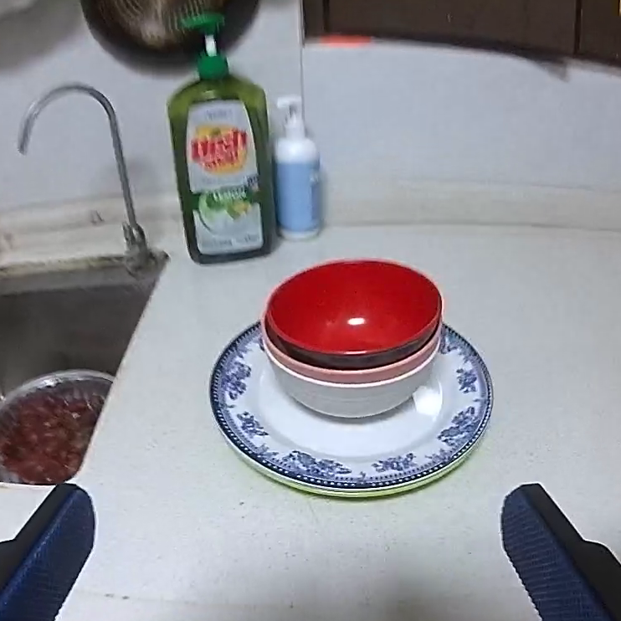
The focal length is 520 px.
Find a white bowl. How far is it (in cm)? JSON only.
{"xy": [338, 400], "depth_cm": 33.2}
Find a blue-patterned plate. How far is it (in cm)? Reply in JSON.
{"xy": [413, 445], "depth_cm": 33.7}
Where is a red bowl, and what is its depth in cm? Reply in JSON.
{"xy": [366, 313], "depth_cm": 38.8}
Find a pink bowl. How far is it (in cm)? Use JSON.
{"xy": [427, 351], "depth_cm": 32.4}
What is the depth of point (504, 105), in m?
0.59
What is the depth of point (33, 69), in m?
0.55
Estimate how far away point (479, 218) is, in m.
0.67
